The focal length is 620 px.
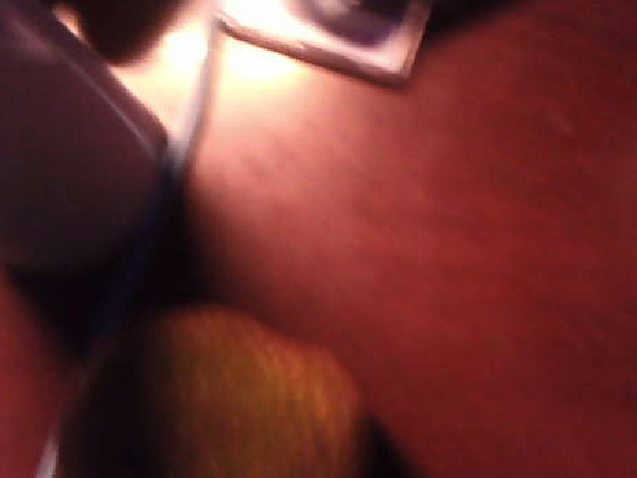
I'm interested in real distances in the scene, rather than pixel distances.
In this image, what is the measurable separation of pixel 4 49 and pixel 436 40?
0.12m

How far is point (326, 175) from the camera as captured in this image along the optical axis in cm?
18.3

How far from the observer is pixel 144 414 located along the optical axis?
0.422ft

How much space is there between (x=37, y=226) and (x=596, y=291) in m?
0.14

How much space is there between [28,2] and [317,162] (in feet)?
0.27

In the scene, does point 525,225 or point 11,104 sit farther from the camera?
point 525,225

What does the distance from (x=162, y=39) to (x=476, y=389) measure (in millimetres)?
139

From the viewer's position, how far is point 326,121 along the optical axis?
18.6 cm

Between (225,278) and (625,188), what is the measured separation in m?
0.12

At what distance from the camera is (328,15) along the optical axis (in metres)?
0.19

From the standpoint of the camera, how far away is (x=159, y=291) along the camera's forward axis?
0.18 metres

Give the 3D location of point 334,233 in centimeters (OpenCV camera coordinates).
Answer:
(0.5, -0.2, 17.9)

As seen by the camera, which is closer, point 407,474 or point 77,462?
point 77,462

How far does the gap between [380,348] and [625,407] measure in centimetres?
6.6

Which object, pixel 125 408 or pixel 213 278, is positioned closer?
pixel 125 408

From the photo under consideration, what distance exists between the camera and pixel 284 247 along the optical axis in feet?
0.59

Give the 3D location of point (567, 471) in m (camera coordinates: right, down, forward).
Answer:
(0.065, 0.061, 0.157)

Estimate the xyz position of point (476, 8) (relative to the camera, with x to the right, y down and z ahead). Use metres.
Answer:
(0.047, -0.069, 0.186)

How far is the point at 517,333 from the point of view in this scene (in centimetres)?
16.6

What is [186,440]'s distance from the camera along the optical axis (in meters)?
0.13

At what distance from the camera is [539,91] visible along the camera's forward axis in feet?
0.58
